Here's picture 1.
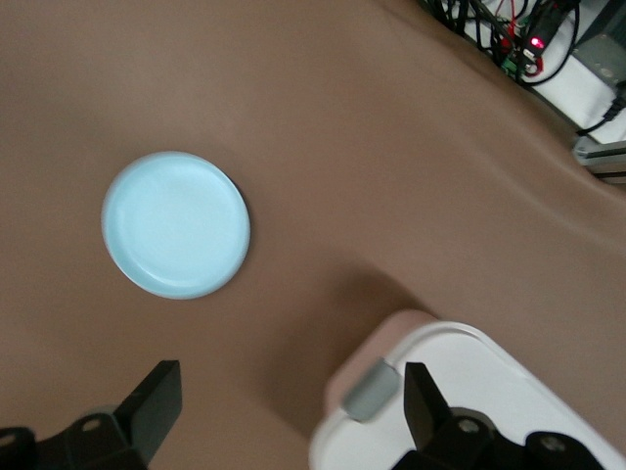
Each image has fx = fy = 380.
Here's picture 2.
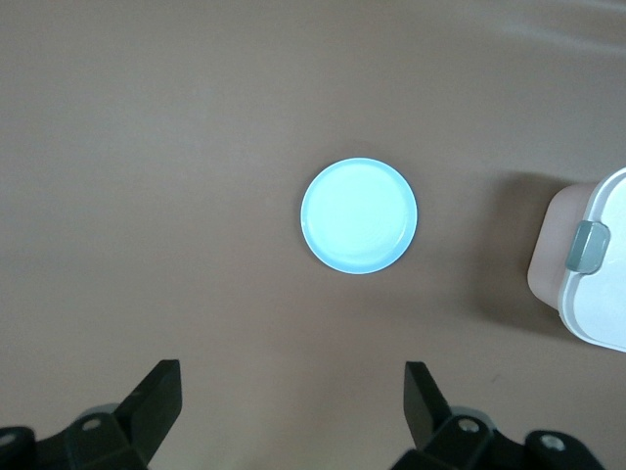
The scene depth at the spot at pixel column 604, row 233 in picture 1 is 53 centimeters.
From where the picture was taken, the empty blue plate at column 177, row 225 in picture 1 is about 50 centimeters away.
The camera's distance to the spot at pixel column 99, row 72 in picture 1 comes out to 48 centimeters.
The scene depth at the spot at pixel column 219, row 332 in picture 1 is 52 centimeters.
